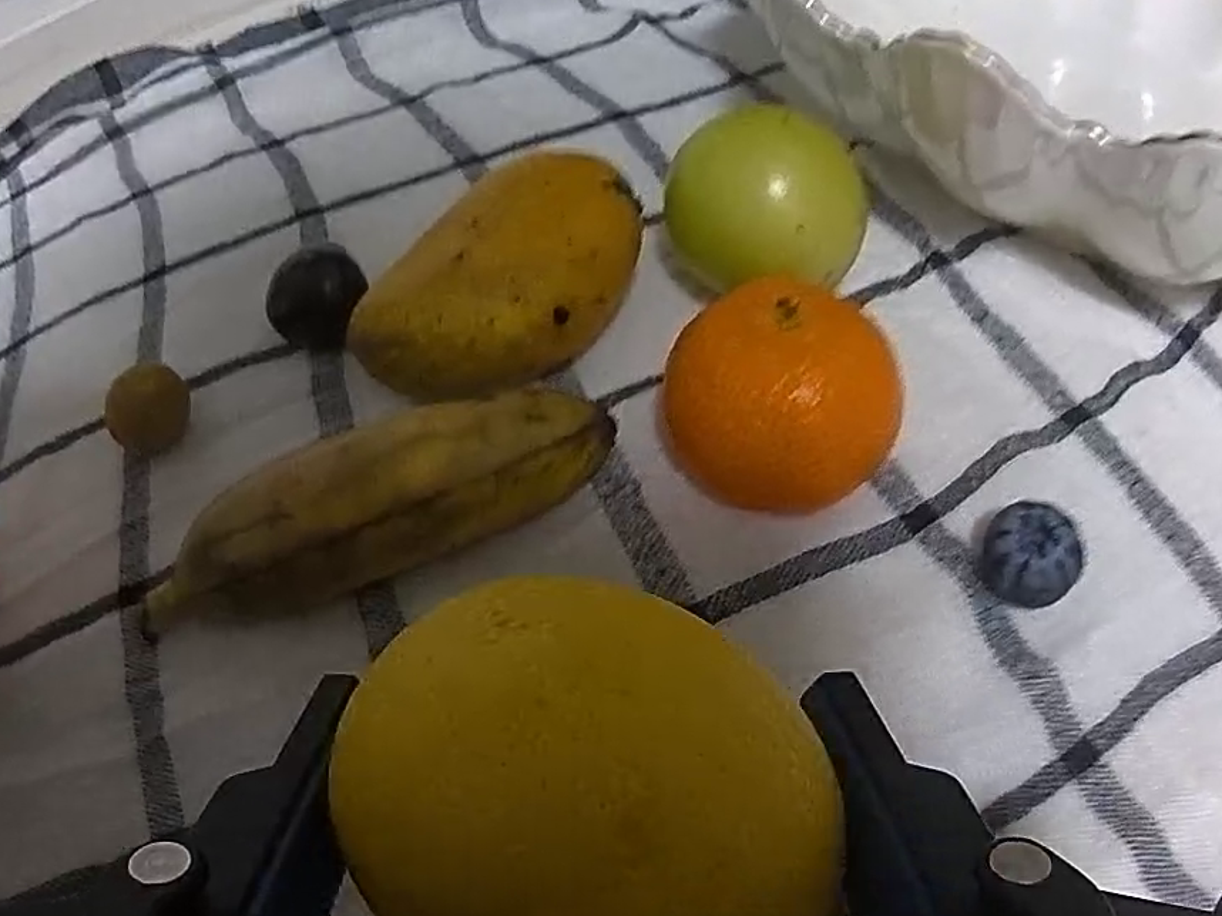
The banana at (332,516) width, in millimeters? 29 mm
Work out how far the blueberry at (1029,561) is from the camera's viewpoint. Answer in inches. 5.8 in
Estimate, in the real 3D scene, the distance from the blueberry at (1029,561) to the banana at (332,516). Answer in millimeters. 129 mm
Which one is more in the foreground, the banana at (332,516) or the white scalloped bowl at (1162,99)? The banana
